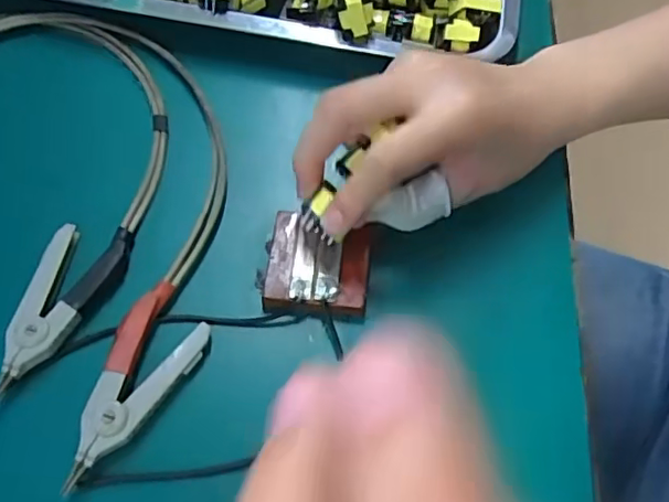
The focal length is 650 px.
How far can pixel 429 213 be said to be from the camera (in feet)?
1.03

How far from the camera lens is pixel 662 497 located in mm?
392

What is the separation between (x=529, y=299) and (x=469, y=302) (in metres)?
0.03

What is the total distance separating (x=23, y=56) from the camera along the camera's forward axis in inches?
14.45

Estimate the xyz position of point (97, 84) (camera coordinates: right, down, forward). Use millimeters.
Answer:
(-138, -97, 376)

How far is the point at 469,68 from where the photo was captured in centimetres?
30.0

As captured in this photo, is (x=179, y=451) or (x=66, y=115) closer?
(x=179, y=451)

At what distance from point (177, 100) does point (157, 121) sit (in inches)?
1.14

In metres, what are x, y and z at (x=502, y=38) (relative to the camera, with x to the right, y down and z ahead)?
(0.096, -0.121, 0.369)

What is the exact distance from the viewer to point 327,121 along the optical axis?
0.28 meters

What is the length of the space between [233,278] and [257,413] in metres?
0.07

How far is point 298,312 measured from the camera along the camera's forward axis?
308mm

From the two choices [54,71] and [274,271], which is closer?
[274,271]

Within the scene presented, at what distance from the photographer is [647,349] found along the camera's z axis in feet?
1.43

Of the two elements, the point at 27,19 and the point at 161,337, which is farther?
the point at 27,19

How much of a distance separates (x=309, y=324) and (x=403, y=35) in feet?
0.60

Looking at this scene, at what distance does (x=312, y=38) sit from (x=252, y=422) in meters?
0.21

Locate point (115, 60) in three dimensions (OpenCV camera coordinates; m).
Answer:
(-0.128, -0.112, 0.378)

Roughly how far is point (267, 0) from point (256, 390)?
23.5cm

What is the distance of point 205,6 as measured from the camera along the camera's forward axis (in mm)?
368

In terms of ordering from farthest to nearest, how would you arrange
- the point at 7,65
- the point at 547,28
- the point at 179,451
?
the point at 547,28 > the point at 7,65 > the point at 179,451

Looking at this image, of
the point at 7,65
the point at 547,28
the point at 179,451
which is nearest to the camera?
the point at 179,451

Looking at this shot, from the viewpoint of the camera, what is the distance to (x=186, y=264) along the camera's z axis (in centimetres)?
31.5
